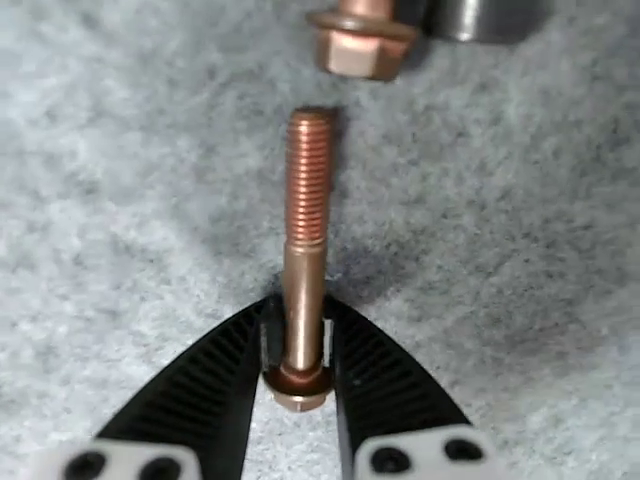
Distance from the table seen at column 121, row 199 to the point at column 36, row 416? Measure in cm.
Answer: 8.6
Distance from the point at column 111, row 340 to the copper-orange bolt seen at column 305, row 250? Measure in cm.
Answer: 6.6
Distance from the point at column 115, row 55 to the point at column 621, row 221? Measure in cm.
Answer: 12.1
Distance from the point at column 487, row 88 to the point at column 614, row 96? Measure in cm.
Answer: 2.8
